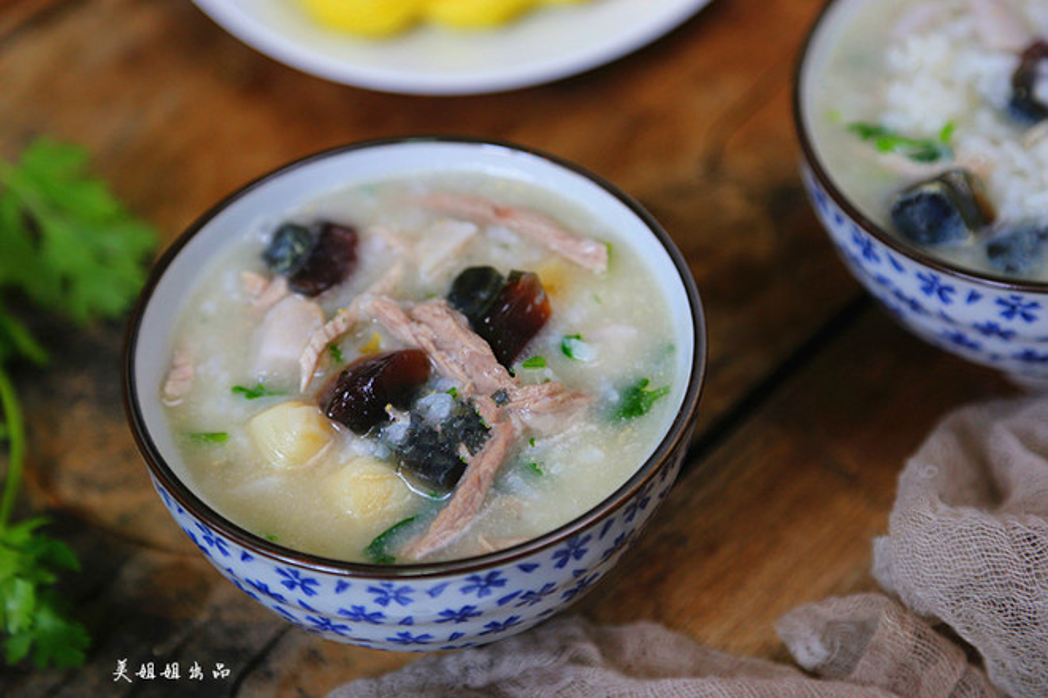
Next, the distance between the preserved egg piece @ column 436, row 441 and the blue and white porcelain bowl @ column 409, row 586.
0.039 m or so.
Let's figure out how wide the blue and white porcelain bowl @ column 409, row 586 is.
Approximately 0.109 m.
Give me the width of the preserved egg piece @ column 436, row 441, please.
Approximately 0.020 m.
